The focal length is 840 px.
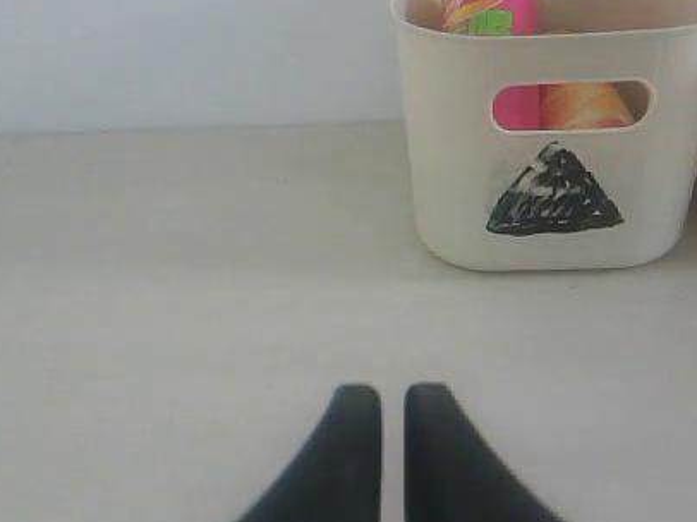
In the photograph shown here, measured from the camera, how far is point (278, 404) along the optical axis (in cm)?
41.3

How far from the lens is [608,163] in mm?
431

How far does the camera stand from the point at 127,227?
57.6 cm

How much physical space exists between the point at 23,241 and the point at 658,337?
15.81 inches

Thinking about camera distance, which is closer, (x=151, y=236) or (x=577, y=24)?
(x=151, y=236)

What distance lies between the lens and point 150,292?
0.507 metres

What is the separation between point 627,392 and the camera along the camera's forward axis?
0.398 m

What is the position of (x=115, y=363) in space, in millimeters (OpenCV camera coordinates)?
(-121, 53, 453)

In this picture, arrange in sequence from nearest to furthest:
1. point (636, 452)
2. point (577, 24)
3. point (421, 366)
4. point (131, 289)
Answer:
point (636, 452), point (421, 366), point (131, 289), point (577, 24)

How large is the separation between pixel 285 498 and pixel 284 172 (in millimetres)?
553

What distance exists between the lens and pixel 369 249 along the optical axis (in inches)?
20.74

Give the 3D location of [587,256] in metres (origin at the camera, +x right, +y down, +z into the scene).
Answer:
(0.135, -0.002, 0.471)

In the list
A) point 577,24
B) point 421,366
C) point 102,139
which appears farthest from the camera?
point 102,139

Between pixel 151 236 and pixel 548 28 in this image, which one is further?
pixel 548 28

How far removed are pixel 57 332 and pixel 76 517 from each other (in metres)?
0.141

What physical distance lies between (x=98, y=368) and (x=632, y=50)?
0.310m

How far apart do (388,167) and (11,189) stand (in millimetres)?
276

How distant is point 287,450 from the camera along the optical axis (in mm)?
387

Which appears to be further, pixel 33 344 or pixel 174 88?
pixel 174 88

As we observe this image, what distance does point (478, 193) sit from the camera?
450mm

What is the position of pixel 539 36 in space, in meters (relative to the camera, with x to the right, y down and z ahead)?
(0.090, -0.105, 0.393)

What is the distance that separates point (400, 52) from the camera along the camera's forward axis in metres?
0.437

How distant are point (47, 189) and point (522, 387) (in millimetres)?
395
